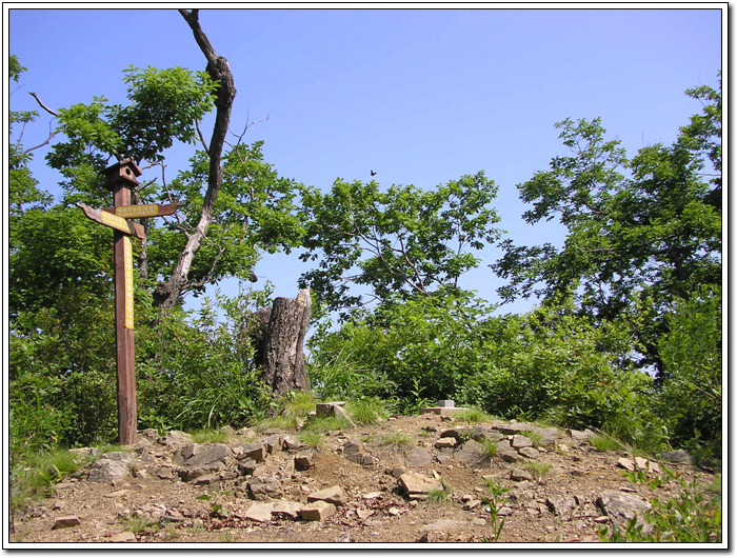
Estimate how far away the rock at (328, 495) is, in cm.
503.1
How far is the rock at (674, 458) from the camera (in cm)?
579.9
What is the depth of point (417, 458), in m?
5.67
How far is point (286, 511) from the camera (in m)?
4.86
